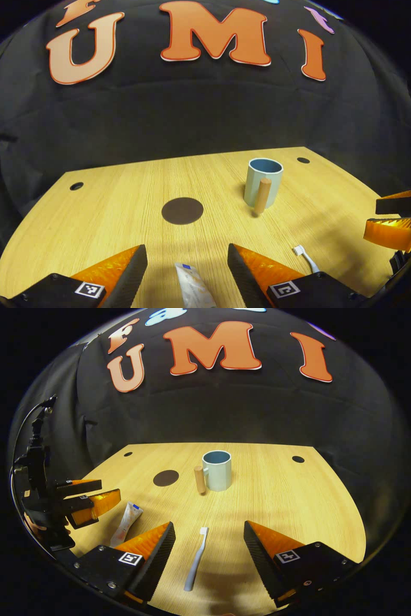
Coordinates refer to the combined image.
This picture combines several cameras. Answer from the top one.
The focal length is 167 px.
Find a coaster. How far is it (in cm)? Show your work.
Position in the image: (182, 211)
Opposite edges: (161, 211), (203, 211)
Apparent size = 203 - 161 = 42 px
True size ≈ 8.2 cm
Distance = focal length × true size / apparent size = 167 × 8.2 / 42 = 32.6 cm
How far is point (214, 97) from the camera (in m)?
0.440
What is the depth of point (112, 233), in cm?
26.9
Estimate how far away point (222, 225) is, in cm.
27.5
